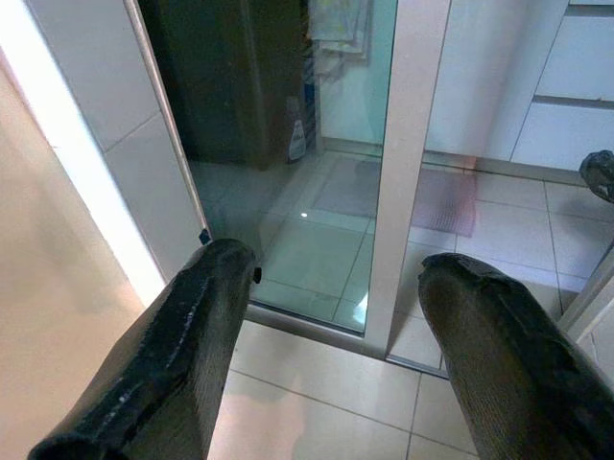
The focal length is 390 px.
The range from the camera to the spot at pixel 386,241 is 26.2 inches.
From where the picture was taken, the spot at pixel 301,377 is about 34.4 inches away.
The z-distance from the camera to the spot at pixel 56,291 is 23.8 inches.
